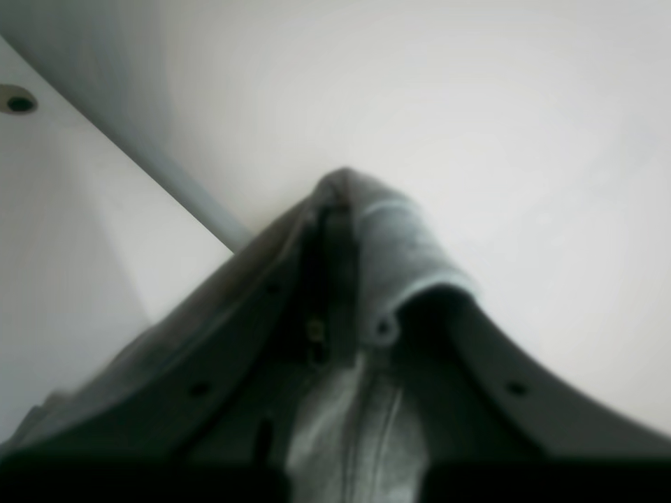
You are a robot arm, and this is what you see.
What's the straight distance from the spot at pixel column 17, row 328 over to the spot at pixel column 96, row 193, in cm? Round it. 22 centimetres
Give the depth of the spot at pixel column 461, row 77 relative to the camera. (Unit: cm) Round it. 45 centimetres
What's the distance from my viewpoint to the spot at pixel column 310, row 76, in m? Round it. 0.53 metres
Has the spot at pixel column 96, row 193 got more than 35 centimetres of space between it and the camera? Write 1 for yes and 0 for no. 1
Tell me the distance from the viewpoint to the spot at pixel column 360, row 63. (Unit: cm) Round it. 50 centimetres
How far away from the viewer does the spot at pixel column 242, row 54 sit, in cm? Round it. 57 centimetres
